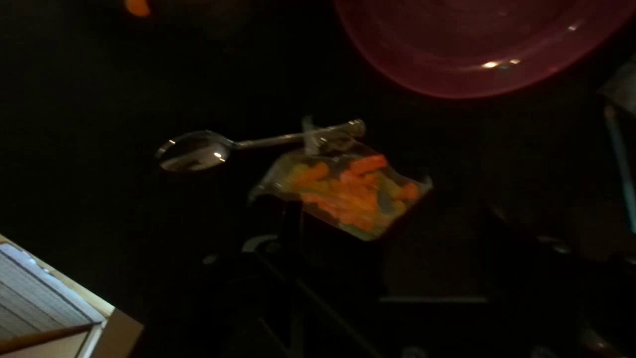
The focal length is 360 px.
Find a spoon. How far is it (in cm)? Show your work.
Location: (195, 150)
Edge pixels: (155, 157), (365, 127)
Size in the image = sqrt((365 - 155)**2 + (157 - 127)**2) = 212 px
Actual size ~ 16.1 cm
Depth = focal length * actual size / size in the image = 360 * 16.1 / 212 = 27.3 cm
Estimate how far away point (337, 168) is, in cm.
29.3
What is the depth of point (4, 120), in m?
0.28
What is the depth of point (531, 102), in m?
0.26
